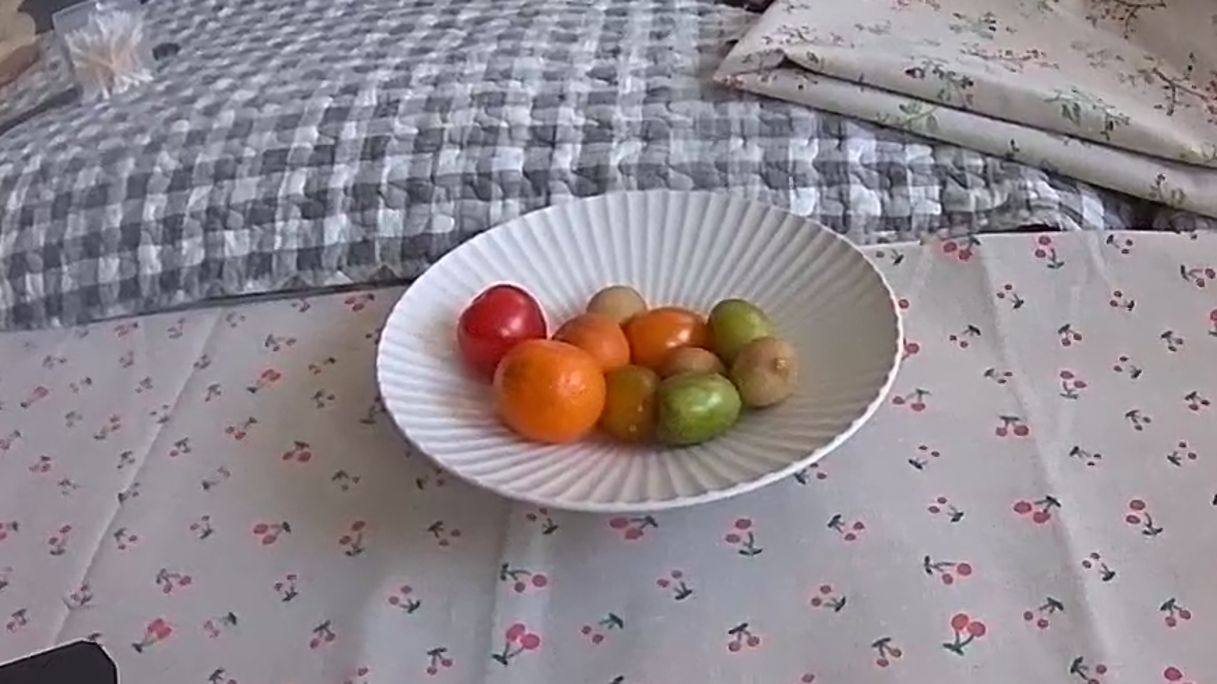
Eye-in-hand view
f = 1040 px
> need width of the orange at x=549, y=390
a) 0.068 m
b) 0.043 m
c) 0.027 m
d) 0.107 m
b
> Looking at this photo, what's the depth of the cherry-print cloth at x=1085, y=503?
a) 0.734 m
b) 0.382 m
b
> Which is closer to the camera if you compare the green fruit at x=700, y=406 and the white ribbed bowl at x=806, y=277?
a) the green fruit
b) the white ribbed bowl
a
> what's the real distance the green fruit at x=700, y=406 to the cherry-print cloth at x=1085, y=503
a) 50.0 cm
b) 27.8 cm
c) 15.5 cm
c
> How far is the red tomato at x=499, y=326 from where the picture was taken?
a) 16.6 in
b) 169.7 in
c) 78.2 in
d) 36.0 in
a
